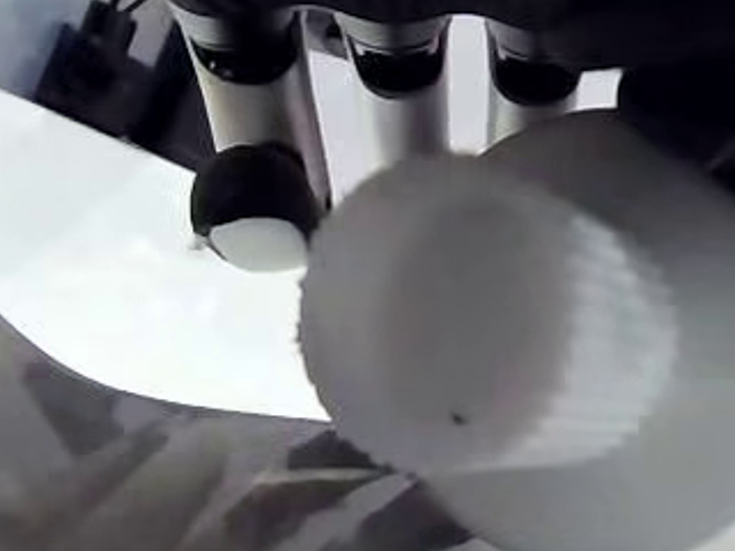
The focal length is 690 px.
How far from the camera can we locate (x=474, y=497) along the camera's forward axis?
84mm

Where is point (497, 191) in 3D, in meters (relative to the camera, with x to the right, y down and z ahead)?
(0.013, -0.008, 0.068)

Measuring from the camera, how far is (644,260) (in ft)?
0.218

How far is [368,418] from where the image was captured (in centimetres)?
7.3

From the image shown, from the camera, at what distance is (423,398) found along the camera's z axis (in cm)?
7.0

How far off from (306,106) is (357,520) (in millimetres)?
86

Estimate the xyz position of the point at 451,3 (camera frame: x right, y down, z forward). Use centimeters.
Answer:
(1.1, -3.3, 8.9)

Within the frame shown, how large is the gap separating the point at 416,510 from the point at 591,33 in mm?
128

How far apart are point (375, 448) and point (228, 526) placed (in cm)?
7.4

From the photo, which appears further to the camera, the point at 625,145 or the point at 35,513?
the point at 35,513

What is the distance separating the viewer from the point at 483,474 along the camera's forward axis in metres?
0.080

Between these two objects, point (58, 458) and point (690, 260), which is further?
point (58, 458)

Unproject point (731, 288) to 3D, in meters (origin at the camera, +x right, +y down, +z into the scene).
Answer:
(0.037, 0.001, 0.066)

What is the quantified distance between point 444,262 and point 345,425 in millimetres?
21

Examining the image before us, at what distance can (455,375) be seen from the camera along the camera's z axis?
6.8 cm

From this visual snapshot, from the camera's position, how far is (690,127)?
0.063m

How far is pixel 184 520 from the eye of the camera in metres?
0.134

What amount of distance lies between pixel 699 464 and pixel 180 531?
0.313 ft

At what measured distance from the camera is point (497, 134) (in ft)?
0.472

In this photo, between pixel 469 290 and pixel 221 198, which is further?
pixel 221 198
